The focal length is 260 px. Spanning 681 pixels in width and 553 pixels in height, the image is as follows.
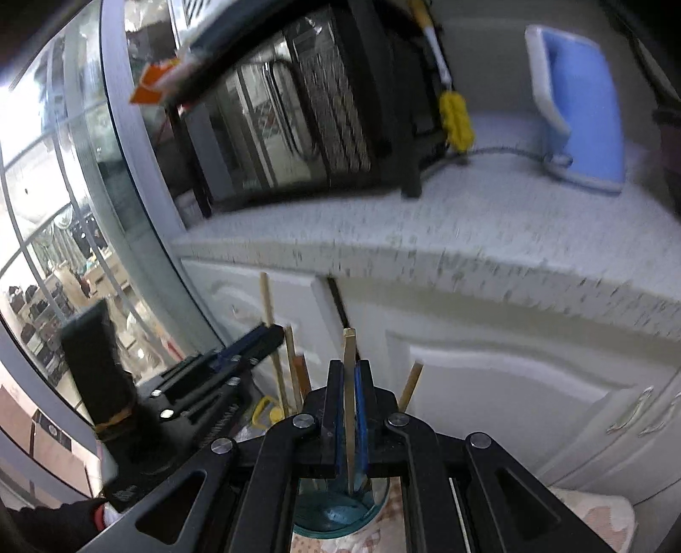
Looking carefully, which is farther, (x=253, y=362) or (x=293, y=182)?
(x=293, y=182)

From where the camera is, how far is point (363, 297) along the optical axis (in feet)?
0.95

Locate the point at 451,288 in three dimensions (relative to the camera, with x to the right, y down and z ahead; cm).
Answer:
(8.5, -1.1, 19.4)

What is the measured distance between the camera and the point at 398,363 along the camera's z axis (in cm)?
34.1

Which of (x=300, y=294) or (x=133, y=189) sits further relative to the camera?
(x=133, y=189)

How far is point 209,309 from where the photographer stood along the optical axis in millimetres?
634

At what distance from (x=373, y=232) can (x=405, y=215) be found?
43mm

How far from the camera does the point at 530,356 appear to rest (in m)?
0.21

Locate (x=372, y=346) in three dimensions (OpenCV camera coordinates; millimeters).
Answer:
(39, 60, 348)

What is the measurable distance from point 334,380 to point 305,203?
0.34 metres

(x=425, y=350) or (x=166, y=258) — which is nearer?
(x=425, y=350)

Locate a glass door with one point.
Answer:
[64, 212]

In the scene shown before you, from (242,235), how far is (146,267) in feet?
1.31

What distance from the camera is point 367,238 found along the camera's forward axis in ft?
0.74

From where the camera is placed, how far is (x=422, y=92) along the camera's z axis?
30.8 centimetres

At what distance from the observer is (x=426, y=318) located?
258 millimetres

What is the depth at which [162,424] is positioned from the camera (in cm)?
11.2

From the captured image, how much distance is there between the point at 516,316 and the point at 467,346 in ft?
0.24
